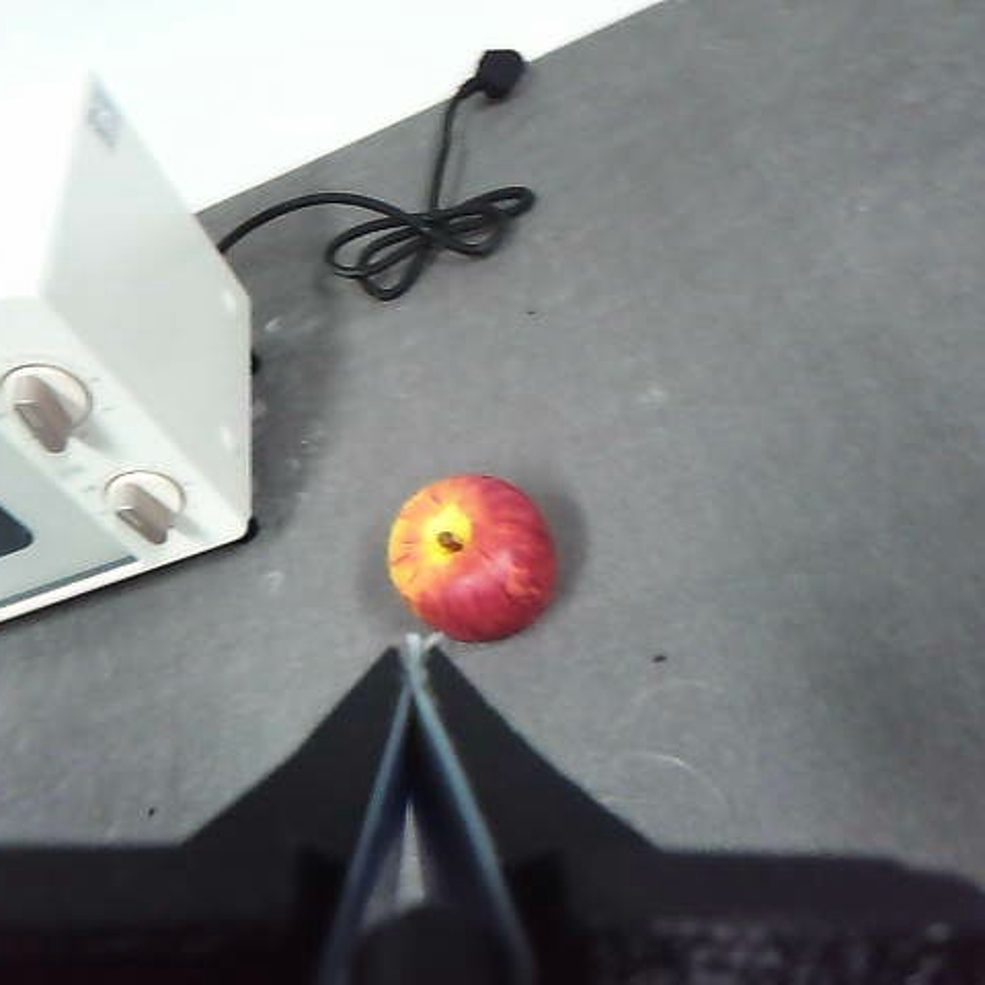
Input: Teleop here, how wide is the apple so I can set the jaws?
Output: 7.6 cm.
